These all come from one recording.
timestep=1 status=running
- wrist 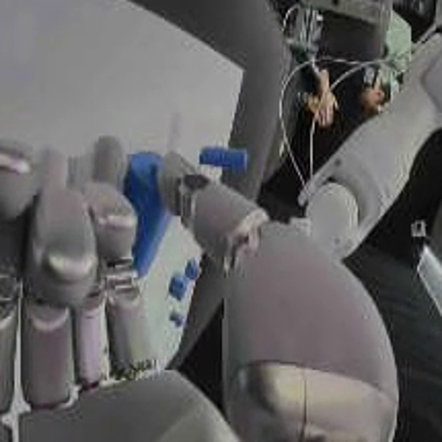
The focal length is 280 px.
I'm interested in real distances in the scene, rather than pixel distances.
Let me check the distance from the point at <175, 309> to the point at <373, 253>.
Approximately 2764mm.
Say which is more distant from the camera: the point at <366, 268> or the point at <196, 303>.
The point at <366, 268>.
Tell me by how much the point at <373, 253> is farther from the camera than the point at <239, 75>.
Approximately 2290mm.
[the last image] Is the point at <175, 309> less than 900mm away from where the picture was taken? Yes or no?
Yes.
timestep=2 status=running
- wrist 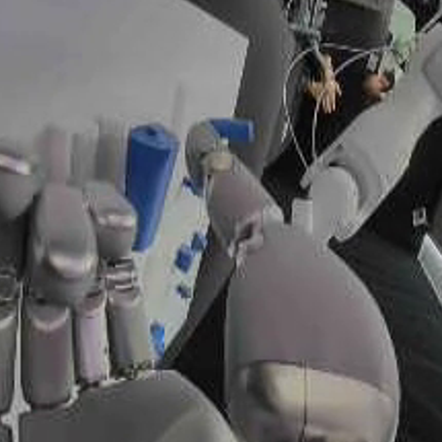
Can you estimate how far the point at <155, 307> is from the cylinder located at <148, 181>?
Approximately 189mm.
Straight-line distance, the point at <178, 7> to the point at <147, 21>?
Approximately 37mm.
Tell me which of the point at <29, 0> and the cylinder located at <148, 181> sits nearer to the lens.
The point at <29, 0>.
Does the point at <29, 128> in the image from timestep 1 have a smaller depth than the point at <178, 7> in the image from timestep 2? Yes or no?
Yes.
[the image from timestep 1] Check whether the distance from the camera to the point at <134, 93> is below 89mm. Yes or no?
No.
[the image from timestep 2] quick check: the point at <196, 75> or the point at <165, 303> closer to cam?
The point at <196, 75>.
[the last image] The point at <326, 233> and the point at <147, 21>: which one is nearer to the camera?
The point at <147, 21>.
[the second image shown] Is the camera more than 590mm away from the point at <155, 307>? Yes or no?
No.
